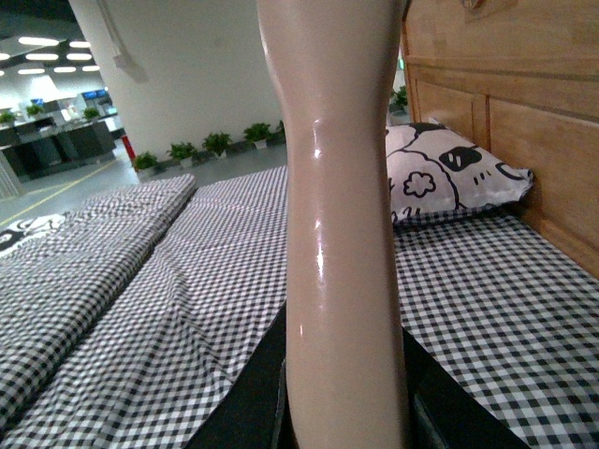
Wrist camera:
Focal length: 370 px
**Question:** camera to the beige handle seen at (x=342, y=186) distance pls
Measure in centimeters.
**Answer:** 8.1 centimeters

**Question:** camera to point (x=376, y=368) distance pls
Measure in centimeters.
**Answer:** 6.9 centimeters

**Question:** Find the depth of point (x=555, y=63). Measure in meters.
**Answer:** 0.613 meters

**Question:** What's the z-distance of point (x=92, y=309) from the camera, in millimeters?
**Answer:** 861 millimeters

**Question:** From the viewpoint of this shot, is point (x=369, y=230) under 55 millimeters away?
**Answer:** no

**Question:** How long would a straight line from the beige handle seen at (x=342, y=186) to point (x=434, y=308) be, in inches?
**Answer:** 23.9 inches

